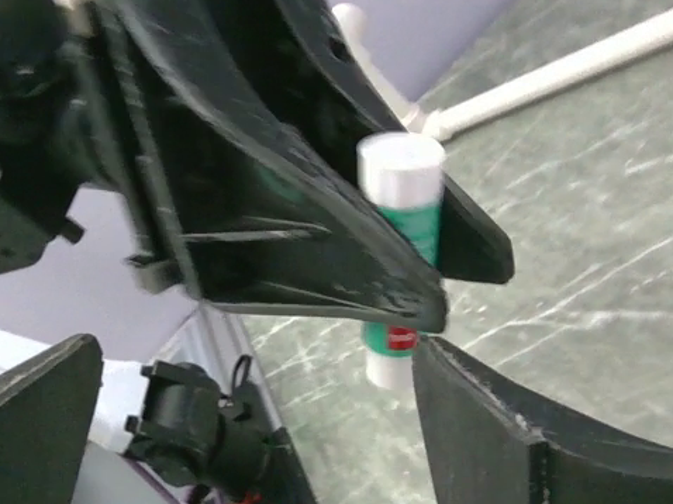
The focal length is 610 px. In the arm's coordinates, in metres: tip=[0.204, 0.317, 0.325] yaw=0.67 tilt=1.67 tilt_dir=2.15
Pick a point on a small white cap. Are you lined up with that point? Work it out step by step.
Small white cap: pixel (400, 155)
Going straight down, the gripper lands: below the picture
Offset right in the picture ≈ 0.050 m
Offset up in the picture ≈ 0.031 m
Picture right, in the arm's axes = (cos(yaw), sin(yaw)) = (cos(0.67), sin(0.67)) = (0.784, 0.621)
Picture up, in the arm's axes = (-sin(yaw), cos(yaw)) = (-0.621, 0.784)
Move = offset right × picture right + offset up × picture up = 0.050 × (0.784, 0.621) + 0.031 × (-0.621, 0.784) = (0.020, 0.055) m
Target = tip + move = (0.204, 0.317) + (0.020, 0.055) = (0.224, 0.372) m
Length of the move = √(0.020² + 0.055²) = 0.059 m
Lined up (within 0.02 m)? 0.059 ≥ 0.02, so no
